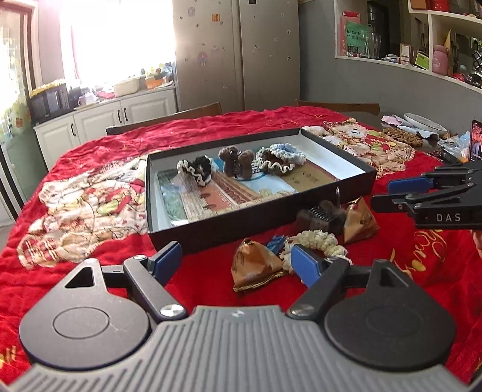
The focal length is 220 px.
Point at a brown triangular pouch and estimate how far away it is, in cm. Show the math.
Position in the image: (255, 266)
Edge pixels: (231, 267), (278, 257)
Size in the image = sqrt((278 - 231)**2 + (267 - 257)**2) = 48 px
True size ~ 4.5 cm
Depth = focal length * true size / size in the image = 220 * 4.5 / 48 = 20.6 cm
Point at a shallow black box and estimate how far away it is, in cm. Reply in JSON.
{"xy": [196, 236], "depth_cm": 22.4}
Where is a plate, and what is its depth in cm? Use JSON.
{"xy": [417, 121], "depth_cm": 61.9}
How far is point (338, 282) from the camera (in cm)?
7.6
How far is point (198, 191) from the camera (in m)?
0.326
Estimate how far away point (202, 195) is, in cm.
31.6
